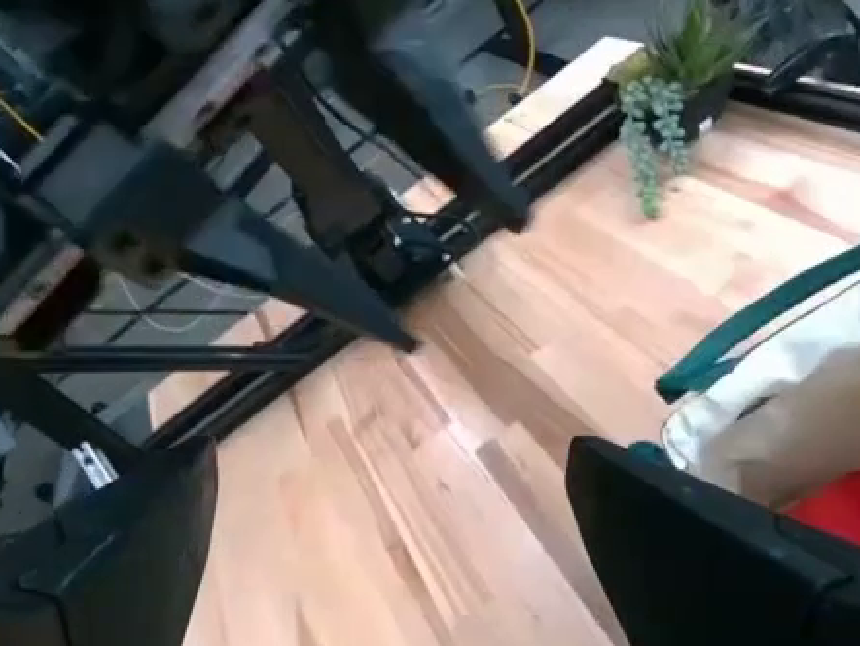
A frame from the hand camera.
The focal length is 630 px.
Say the depth of the bag at column 835, row 392. In inches, please. Tell me briefly.
=> Roughly 12.2 inches from the viewpoint.
am i left of the bag at column 835, row 392
True or false?
=> True.
